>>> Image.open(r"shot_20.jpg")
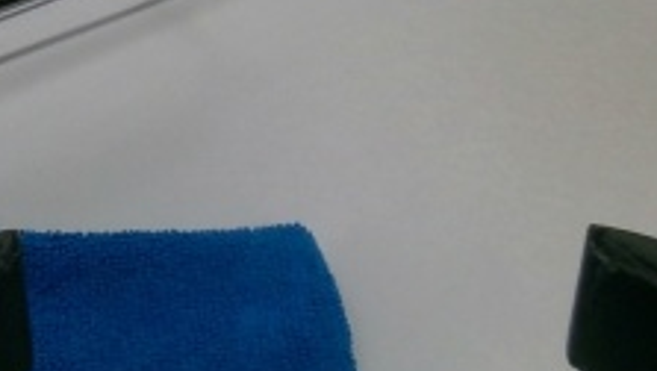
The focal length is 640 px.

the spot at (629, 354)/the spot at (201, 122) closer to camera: the spot at (629, 354)
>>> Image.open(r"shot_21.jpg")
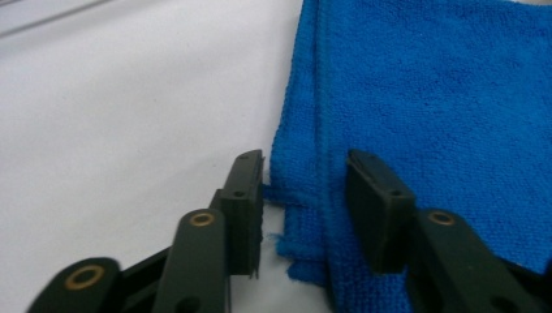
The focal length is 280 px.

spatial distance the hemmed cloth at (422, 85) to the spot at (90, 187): 6.0 inches
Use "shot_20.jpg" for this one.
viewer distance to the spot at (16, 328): 3.2 inches
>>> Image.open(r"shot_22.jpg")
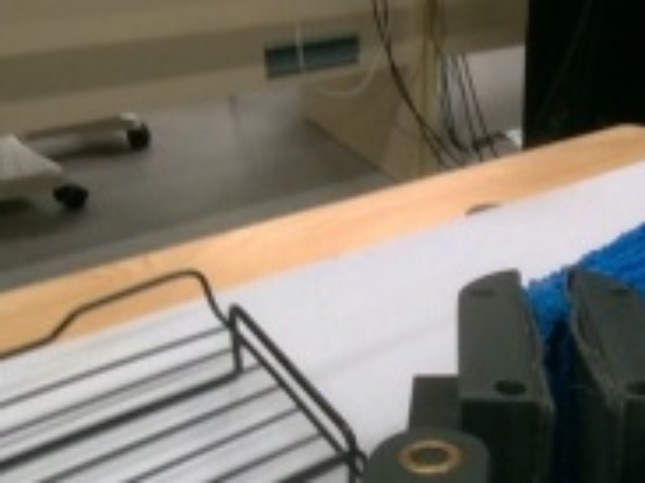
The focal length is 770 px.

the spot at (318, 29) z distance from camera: 62.6 inches
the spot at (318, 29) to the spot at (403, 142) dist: 15.9 inches
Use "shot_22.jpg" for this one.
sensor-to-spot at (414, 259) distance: 19.3 inches
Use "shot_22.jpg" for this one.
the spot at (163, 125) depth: 89.2 inches
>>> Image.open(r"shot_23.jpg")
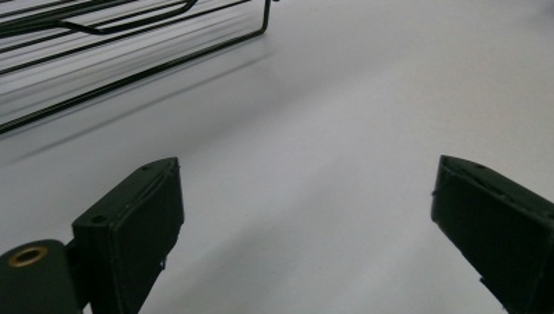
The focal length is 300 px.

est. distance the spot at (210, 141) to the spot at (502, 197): 5.5 inches
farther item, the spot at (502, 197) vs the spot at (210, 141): the spot at (210, 141)
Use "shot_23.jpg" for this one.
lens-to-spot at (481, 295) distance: 5.3 inches
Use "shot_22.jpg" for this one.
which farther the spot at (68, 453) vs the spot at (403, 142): the spot at (403, 142)
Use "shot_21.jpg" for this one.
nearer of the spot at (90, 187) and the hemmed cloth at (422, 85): the spot at (90, 187)
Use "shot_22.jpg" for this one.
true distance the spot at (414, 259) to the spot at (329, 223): 3.8 inches
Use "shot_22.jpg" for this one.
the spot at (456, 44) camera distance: 68.7 inches
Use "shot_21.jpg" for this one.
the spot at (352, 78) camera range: 5.1 inches
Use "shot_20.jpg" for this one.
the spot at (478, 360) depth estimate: 6.5 inches
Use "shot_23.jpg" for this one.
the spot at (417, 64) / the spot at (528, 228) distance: 8.1 inches
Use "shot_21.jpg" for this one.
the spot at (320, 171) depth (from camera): 4.0 inches
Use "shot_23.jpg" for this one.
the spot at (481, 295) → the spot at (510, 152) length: 4.0 inches
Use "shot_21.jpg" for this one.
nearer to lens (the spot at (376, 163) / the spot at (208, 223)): the spot at (208, 223)
